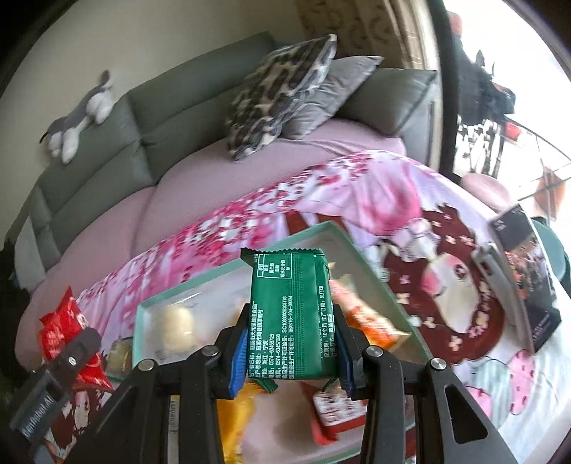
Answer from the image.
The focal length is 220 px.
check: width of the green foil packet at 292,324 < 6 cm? Yes
